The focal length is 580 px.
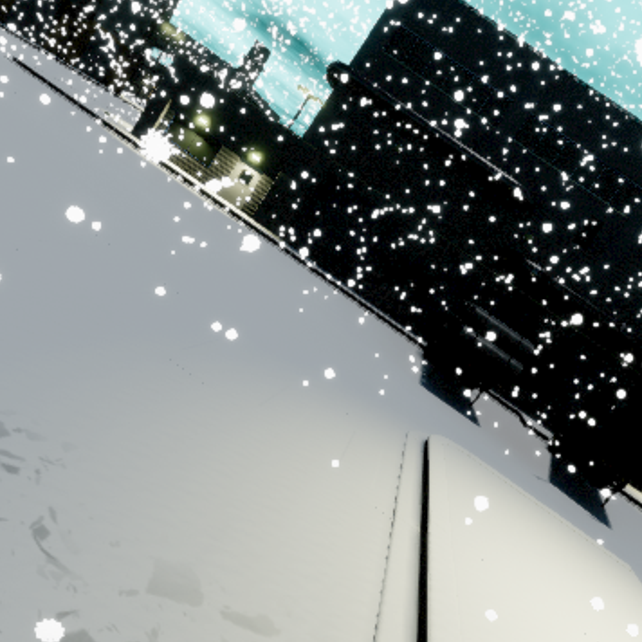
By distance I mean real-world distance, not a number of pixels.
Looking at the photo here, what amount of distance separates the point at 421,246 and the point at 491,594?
24.4 meters

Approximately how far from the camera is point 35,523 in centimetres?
398

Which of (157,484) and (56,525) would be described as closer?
(56,525)

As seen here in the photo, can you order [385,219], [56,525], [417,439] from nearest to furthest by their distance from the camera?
[56,525] < [417,439] < [385,219]

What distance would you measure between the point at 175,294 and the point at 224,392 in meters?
3.46

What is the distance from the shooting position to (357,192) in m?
30.6

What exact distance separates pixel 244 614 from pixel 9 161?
10614 millimetres

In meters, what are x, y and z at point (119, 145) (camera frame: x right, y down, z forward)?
(-8.90, -7.90, 27.00)

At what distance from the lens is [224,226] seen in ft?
78.6

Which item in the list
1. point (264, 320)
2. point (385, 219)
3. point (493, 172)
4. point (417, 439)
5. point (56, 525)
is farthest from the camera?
point (385, 219)

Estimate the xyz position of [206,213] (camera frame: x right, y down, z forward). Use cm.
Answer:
(-454, -436, 2406)

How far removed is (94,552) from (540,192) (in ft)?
94.5

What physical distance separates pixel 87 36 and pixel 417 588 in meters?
67.5

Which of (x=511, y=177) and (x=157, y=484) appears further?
(x=511, y=177)

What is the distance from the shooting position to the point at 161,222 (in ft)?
53.8

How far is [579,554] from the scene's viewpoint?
1046cm

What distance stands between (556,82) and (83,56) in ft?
171

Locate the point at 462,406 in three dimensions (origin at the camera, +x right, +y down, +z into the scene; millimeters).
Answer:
(4995, 2981, 19696)

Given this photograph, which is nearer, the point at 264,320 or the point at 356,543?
the point at 356,543

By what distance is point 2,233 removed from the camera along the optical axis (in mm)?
8479

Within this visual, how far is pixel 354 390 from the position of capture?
12.5 meters

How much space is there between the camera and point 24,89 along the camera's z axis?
24041mm

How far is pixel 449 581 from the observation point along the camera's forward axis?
20.0 ft
